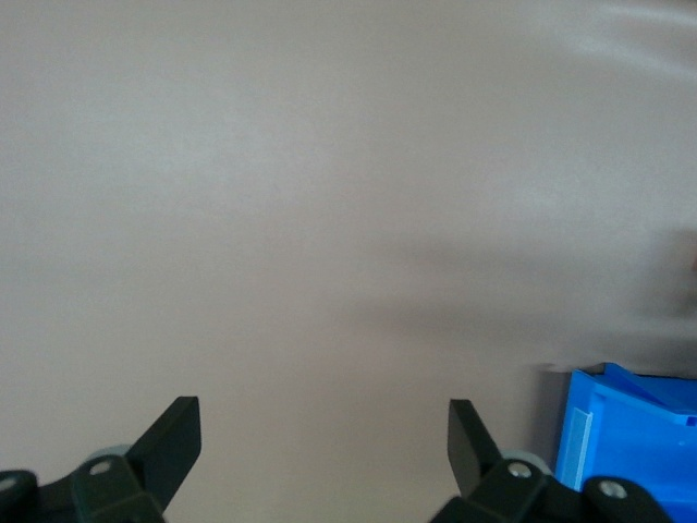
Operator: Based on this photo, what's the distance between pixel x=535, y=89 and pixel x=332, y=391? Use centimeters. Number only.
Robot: 50
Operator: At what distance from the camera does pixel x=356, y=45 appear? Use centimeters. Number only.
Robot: 53
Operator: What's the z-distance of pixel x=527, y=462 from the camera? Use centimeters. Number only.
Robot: 11
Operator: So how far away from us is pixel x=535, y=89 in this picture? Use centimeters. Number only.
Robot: 55
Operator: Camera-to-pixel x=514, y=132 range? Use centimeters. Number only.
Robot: 56
